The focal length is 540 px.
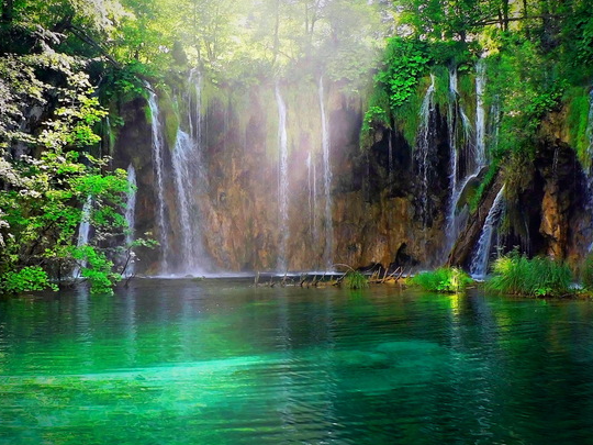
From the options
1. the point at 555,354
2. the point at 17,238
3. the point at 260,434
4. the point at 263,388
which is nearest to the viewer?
the point at 260,434

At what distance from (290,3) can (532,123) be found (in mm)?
15475

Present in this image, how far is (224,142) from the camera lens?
23964 mm

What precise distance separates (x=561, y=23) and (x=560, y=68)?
6.60 feet

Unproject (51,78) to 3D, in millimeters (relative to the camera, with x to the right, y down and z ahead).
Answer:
(-9511, -5574, 20507)

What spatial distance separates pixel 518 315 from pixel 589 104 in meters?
8.21

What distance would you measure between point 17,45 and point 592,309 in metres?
15.3

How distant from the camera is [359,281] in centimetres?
1628

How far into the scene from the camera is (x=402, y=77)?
74.4ft

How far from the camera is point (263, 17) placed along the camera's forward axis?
90.7ft

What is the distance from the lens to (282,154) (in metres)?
24.0

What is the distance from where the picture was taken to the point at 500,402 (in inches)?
186

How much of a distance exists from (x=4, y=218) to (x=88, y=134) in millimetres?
2491

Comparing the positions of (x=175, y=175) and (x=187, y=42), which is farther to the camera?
(x=187, y=42)

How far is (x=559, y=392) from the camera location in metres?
4.97

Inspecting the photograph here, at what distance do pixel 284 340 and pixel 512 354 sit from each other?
2.98m

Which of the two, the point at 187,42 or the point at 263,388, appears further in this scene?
the point at 187,42

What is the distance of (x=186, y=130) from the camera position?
23.1m

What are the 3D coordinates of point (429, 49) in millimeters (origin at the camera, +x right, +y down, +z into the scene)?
(5669, -7335, 22842)

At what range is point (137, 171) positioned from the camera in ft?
73.2

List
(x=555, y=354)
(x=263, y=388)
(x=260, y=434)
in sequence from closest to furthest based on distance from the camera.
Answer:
(x=260, y=434), (x=263, y=388), (x=555, y=354)

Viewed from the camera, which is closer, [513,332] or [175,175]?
[513,332]

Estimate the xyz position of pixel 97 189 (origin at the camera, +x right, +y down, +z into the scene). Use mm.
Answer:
(-4080, -675, 10905)
